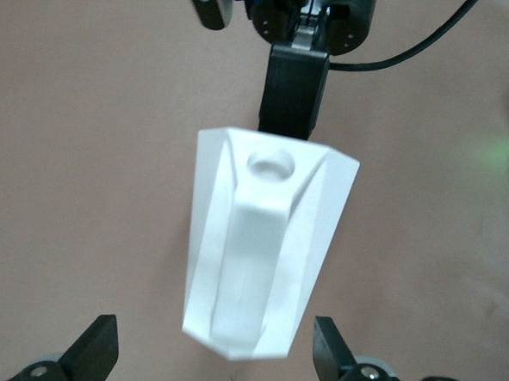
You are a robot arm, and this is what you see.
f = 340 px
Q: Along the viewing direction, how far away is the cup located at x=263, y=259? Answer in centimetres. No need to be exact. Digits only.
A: 19
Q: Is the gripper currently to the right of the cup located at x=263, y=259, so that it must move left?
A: no
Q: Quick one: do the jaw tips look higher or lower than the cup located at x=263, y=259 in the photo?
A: lower
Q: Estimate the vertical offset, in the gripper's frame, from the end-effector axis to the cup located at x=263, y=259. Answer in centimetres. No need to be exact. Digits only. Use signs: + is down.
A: -3
